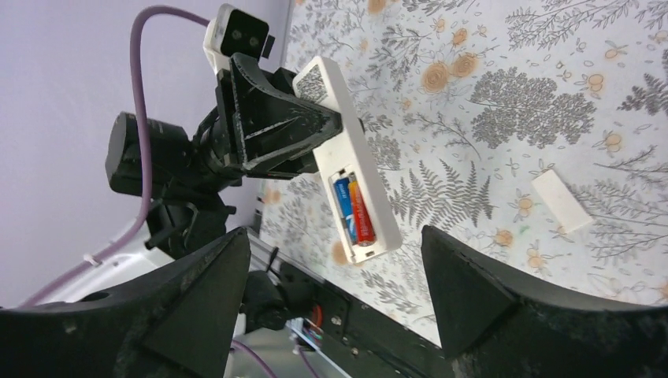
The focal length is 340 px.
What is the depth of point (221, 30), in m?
0.296
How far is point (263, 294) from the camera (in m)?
0.512
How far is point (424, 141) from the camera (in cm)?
45.3
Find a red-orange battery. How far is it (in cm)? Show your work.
Position in the image: (362, 220)
Endpoints: (357, 181), (367, 246)
Span in the image = √((367 - 357)² + (246 - 181)²) = 66 px
Real span ≈ 4.2 cm
Depth = focal length · real span / span in the image = 340 · 4.2 / 66 = 21.6 cm
